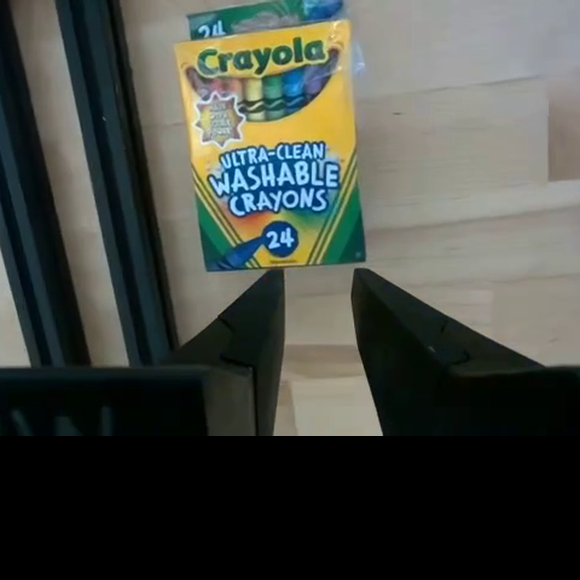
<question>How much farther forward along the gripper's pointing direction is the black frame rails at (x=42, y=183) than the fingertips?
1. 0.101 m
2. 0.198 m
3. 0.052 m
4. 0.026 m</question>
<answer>1</answer>
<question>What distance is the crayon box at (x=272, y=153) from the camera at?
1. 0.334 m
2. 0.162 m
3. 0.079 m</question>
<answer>2</answer>
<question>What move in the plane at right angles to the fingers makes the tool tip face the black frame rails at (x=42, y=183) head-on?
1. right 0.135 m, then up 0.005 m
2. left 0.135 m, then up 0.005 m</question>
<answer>2</answer>
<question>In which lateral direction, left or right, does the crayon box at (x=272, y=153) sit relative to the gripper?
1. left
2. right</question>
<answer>1</answer>
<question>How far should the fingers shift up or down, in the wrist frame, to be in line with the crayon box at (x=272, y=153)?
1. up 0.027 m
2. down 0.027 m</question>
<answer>1</answer>
